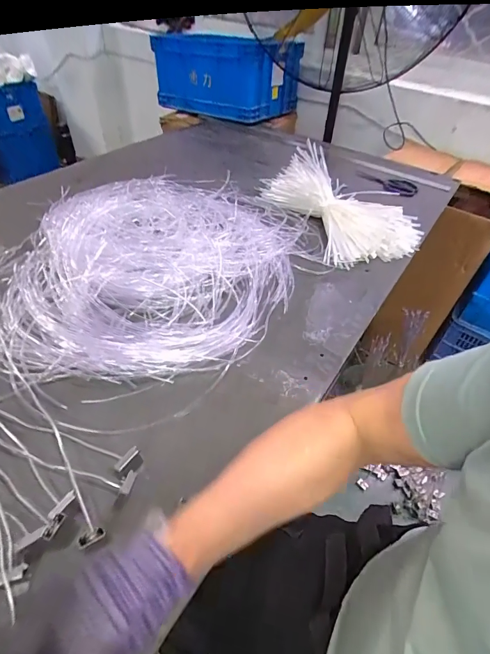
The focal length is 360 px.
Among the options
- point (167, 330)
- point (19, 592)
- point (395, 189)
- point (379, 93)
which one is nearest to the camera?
point (19, 592)

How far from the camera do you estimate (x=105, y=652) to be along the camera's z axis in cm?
19.9

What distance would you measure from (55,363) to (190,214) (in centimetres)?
43.7

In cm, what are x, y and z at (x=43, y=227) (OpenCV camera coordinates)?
(-41.5, -20.4, 74.5)

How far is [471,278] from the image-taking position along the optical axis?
1253mm

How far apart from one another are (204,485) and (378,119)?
1.592 meters

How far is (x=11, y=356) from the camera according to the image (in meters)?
0.561

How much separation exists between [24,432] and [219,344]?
0.303 m

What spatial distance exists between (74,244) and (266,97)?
1.146 metres

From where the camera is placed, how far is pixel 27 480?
45.6 centimetres

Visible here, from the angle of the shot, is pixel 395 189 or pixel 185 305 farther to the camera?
pixel 395 189

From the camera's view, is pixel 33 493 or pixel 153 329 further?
pixel 153 329

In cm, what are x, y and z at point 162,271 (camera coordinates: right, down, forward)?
(-15.6, -10.4, 68.2)

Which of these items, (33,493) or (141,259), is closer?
(33,493)

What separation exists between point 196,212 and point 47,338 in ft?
1.386

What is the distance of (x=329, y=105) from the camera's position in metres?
1.407

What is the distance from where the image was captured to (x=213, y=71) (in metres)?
1.400

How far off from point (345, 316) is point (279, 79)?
117.3 cm

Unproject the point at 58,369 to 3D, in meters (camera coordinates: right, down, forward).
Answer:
(-0.280, 0.064, 0.545)

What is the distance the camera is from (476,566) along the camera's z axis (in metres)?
0.202

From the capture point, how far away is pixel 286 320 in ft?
2.247

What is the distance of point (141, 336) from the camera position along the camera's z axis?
0.589 meters

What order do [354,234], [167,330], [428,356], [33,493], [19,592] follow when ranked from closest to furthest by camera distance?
[19,592]
[33,493]
[167,330]
[354,234]
[428,356]
